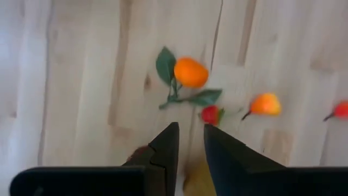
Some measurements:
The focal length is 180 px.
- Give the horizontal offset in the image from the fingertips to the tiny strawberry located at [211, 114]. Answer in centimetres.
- The lateral offset of the tiny strawberry located at [211, 114] from the gripper fingertips is 3.7 cm right.
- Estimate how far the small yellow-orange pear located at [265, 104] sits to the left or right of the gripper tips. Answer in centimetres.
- The lateral shift required before the jaws line up with the small yellow-orange pear located at [265, 104] is 10.2 cm right.
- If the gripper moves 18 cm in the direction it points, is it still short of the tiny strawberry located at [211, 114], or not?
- No
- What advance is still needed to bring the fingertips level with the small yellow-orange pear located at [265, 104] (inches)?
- Only counting the approach direction, the small yellow-orange pear located at [265, 104] is forward of the fingertip plane by 4.2 in.
